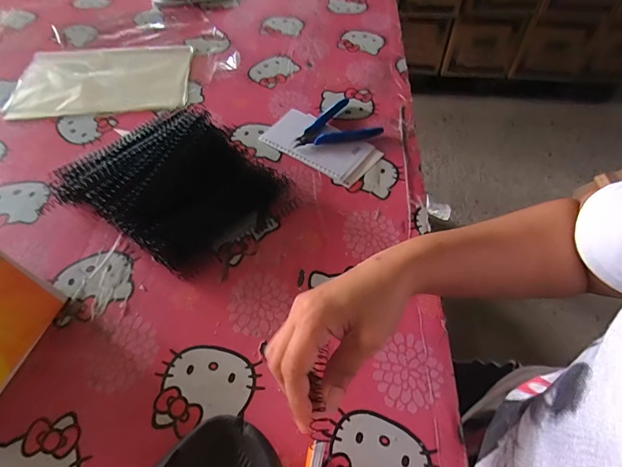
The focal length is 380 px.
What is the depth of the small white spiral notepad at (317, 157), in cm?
51.2
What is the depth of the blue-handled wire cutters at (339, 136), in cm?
51.6
